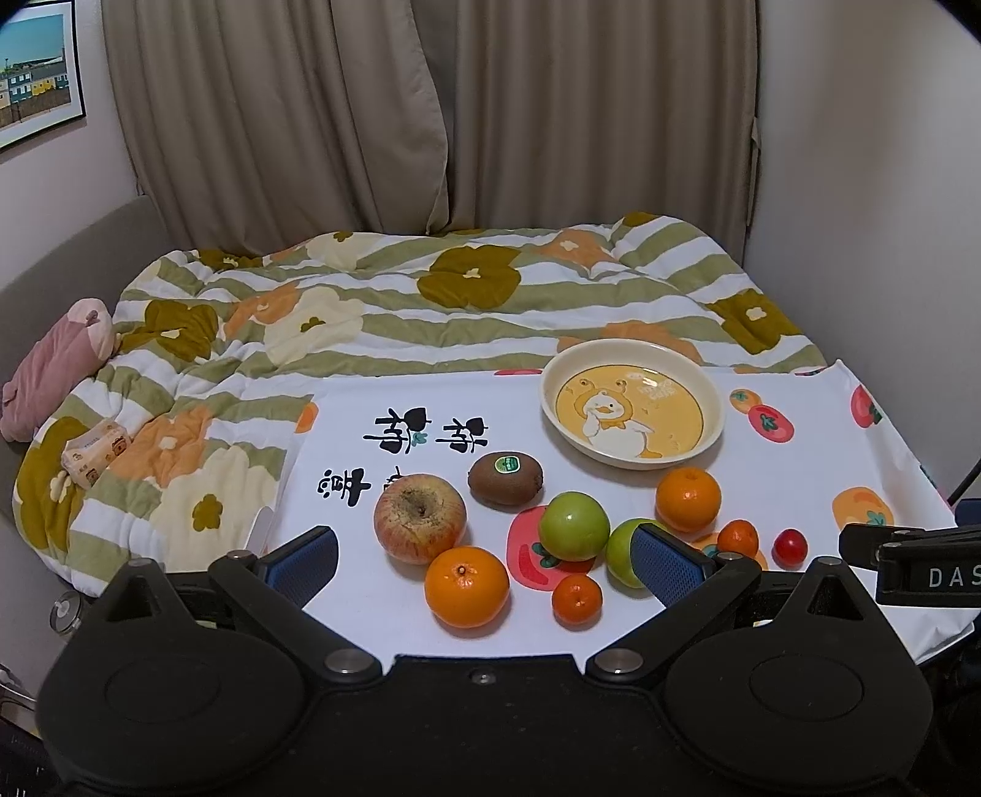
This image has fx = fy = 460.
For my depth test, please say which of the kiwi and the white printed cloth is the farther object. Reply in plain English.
The kiwi, it's more distant.
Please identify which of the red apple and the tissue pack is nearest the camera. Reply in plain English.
The red apple is in front.
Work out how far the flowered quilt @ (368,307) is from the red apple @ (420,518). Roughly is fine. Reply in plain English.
Roughly 81 cm.
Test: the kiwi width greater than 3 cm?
Yes
